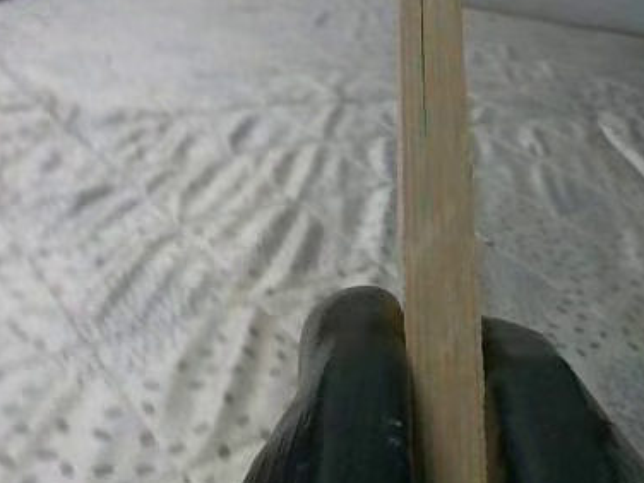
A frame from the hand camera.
Pixel column 77, row 189 is how far from the camera?
Answer:
524 millimeters
Pixel column 451, row 266 is how far from the camera?
Answer:
75 millimeters
Pixel column 495, row 172 is how far from the camera?
Answer:
646 millimeters
Pixel column 261, row 4 is how far from the camera?
Answer:
1093 millimeters
Pixel column 168, row 24 is how far from the camera?
Answer:
930 millimeters
Pixel column 345, row 261 is how far from the camera?
Answer:
475 millimeters
From where this photo was taken, how far away is pixel column 483, row 96?
Answer:
842 millimeters
